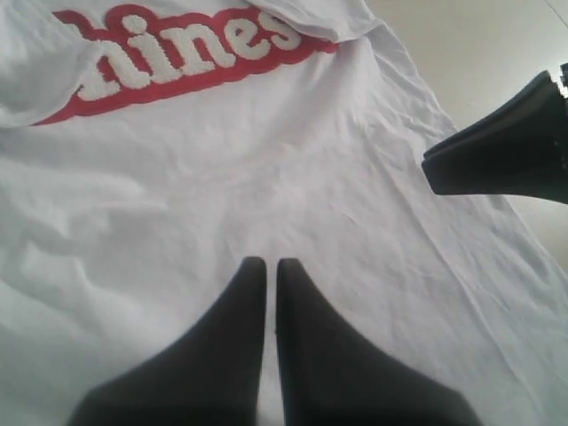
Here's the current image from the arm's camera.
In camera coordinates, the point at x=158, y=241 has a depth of 27 cm.
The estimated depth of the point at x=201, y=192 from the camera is 29 cm.
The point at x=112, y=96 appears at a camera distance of 30 cm.
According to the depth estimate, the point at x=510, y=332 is 35 cm from the camera.
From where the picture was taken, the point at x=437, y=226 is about 37 cm away.
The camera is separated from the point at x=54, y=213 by 25 cm.
